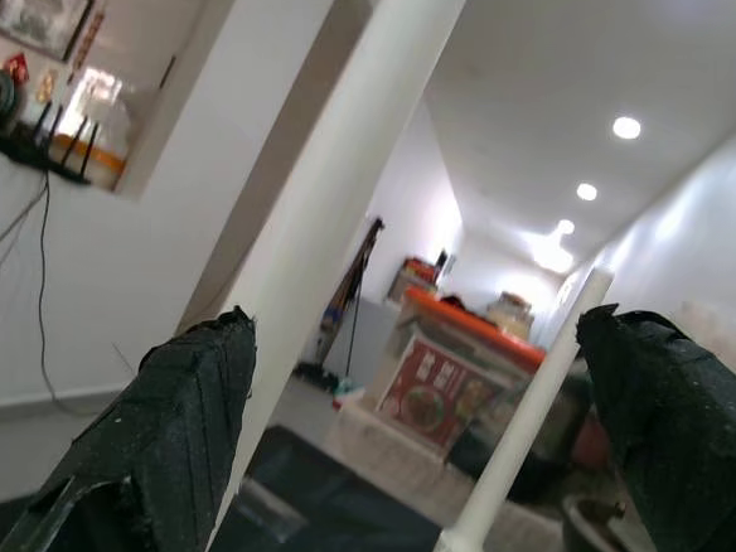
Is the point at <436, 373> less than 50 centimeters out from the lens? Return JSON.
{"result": false}
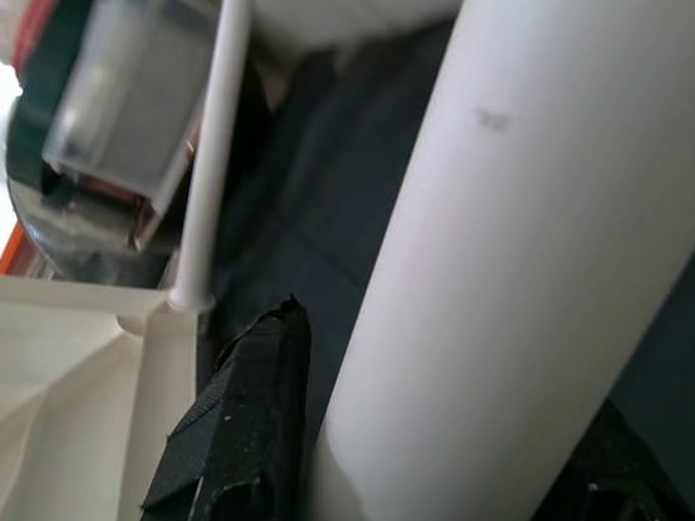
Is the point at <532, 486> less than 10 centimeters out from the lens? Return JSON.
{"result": true}
